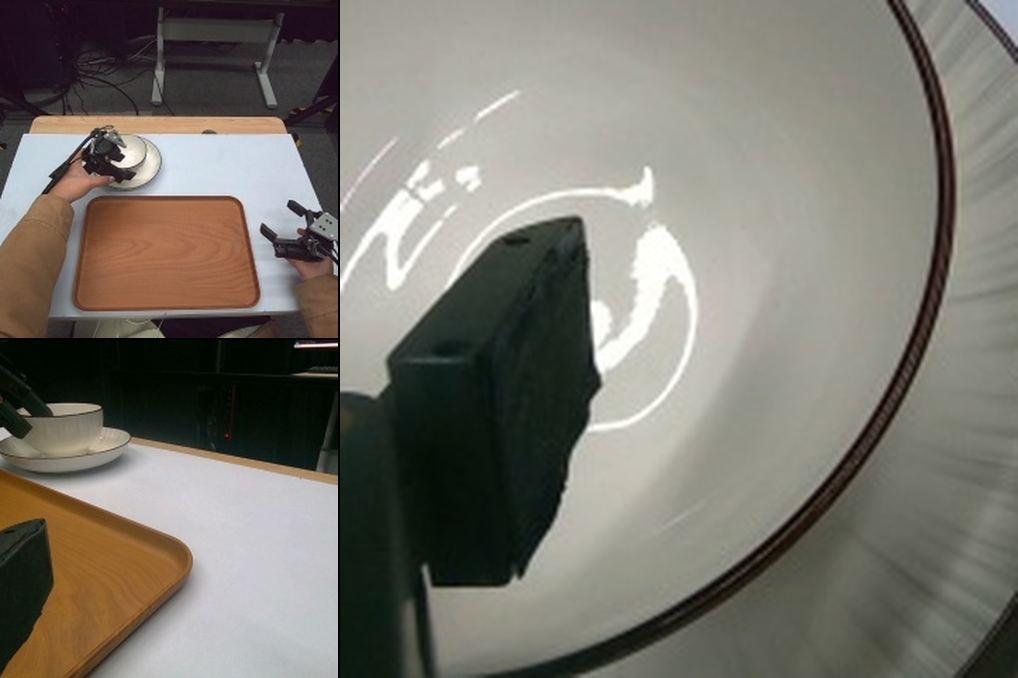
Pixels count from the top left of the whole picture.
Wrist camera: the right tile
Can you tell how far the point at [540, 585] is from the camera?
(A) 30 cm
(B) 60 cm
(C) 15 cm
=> C
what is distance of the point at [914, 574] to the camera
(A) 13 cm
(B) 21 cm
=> A
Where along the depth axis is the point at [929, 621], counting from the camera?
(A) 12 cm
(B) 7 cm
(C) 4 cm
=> A
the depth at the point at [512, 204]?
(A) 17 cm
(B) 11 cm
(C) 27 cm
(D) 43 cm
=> A
